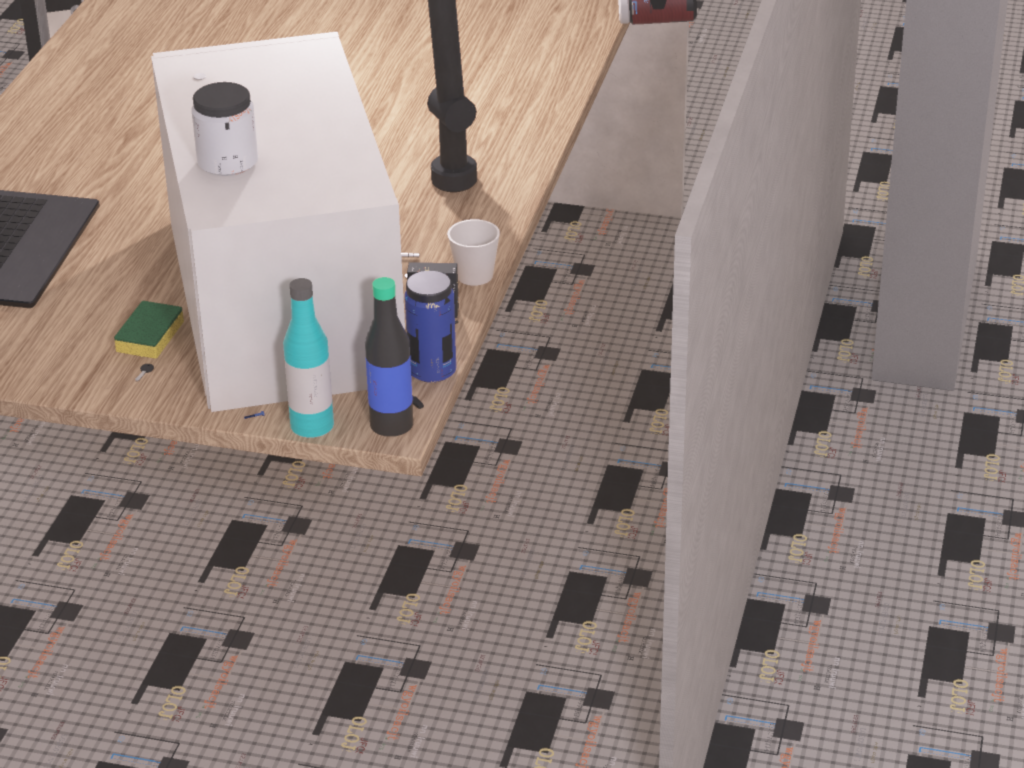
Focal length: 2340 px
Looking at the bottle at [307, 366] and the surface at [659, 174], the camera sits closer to the bottle at [307, 366].
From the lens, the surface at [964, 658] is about 3.9 meters away.
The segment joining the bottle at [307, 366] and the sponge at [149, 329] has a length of 0.3 meters.
